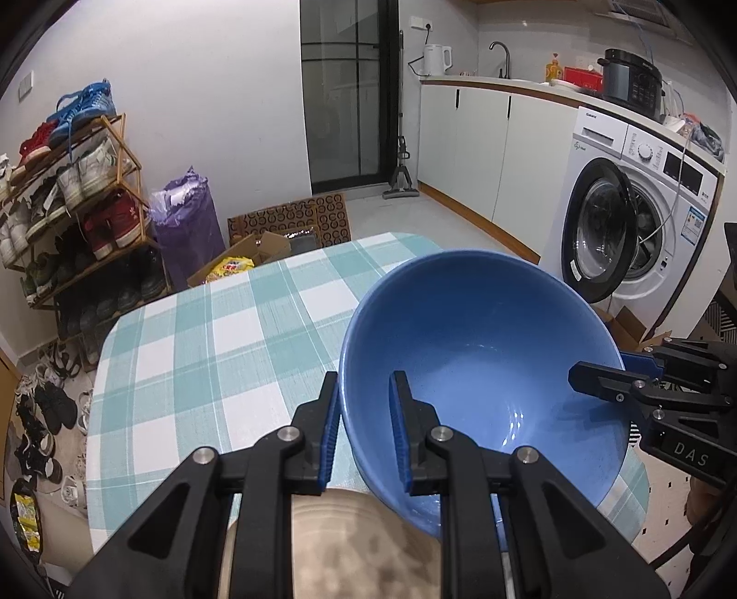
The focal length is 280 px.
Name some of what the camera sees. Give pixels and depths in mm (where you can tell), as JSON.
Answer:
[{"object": "large blue bowl", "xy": [484, 360], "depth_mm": 189}, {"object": "washing machine", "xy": [645, 220]}, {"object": "purple bag", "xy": [189, 226], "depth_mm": 665}, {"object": "beige plate", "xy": [345, 543], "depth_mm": 184}, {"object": "shoe rack", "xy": [69, 208]}, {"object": "green-and-white checked table", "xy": [207, 360], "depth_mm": 347}]

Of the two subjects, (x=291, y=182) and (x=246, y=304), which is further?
(x=291, y=182)

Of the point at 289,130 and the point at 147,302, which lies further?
the point at 289,130

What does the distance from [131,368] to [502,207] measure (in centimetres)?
161.5

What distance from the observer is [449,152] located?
1532 millimetres

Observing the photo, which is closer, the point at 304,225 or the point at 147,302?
the point at 147,302

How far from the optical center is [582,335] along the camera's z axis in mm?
149

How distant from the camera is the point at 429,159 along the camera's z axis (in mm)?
1747

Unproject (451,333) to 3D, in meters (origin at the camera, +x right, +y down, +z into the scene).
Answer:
(0.059, 0.019, 0.189)

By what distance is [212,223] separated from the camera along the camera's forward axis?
852mm

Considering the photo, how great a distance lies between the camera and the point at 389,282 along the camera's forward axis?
0.496 feet

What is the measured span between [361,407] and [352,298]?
1.034 feet

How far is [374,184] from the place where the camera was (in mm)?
1886

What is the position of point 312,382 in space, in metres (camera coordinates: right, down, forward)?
(-0.065, 0.092, 0.327)

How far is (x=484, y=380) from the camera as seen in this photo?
18.4cm

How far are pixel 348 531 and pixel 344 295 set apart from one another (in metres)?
0.333

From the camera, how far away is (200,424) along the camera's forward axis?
275 mm

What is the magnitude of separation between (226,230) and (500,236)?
1.375 metres
